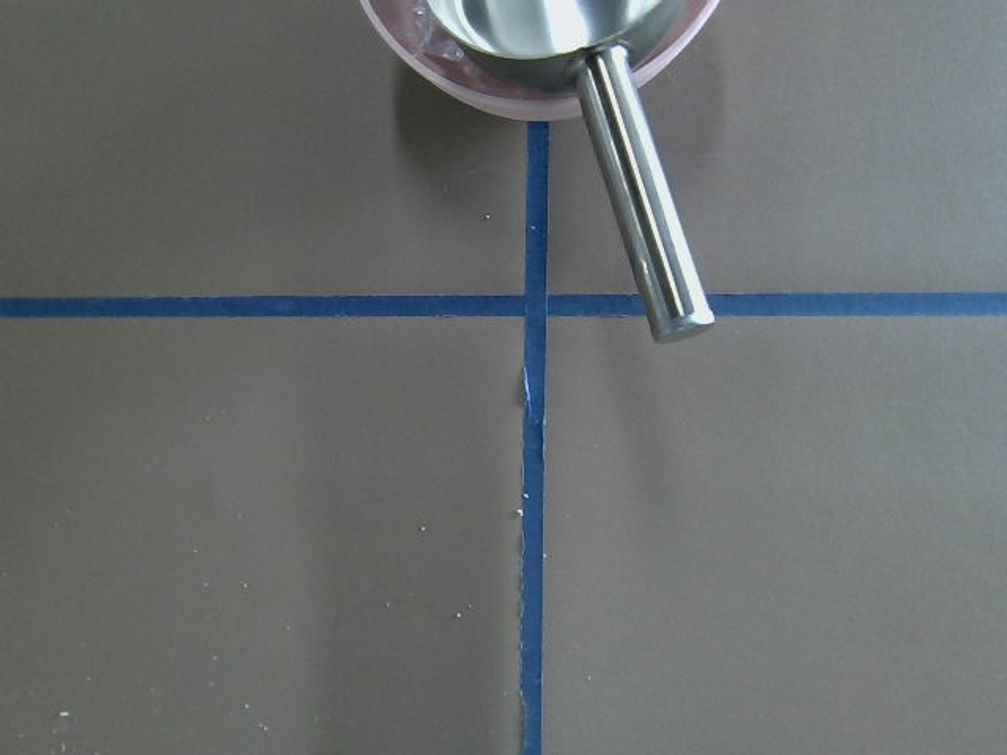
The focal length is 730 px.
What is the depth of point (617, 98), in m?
0.23
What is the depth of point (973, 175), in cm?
31.6
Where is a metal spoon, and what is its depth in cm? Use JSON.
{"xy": [554, 46], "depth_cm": 24.9}
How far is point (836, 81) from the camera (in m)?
0.32
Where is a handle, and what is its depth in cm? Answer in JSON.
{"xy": [666, 276], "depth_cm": 21.9}
